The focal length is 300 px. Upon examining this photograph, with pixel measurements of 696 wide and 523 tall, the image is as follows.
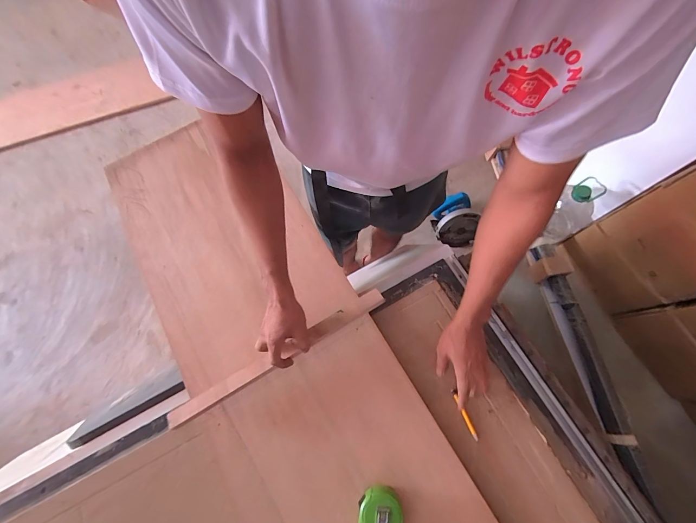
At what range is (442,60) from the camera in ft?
0.73

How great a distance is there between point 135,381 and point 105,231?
2.501ft

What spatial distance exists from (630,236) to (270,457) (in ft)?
4.08

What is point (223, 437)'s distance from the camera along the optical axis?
589 mm

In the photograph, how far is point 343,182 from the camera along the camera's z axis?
23.93 inches

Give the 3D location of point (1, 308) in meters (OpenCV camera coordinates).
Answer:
(-1.629, 0.223, 1.432)

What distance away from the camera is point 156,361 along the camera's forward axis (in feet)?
4.40

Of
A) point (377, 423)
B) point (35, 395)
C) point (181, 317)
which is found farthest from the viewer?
point (35, 395)

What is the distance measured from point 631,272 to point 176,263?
1437mm

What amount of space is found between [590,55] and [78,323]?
1852 mm

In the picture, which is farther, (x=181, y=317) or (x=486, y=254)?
(x=181, y=317)

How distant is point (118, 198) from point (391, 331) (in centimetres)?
74.5

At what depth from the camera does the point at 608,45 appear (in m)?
0.21

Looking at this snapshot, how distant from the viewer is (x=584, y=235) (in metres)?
1.14

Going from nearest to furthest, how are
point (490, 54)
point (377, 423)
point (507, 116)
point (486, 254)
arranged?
1. point (490, 54)
2. point (507, 116)
3. point (486, 254)
4. point (377, 423)

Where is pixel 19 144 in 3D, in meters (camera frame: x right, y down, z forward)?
(-1.874, -0.667, 1.738)

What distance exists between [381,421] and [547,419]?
0.32m

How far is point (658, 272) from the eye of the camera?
990mm

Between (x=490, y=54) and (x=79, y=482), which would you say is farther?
(x=79, y=482)

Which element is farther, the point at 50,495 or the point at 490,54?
the point at 50,495

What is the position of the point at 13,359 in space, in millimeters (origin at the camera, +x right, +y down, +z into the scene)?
(-1478, 432, 1344)

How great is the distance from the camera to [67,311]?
1390 mm

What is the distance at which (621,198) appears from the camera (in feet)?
3.63
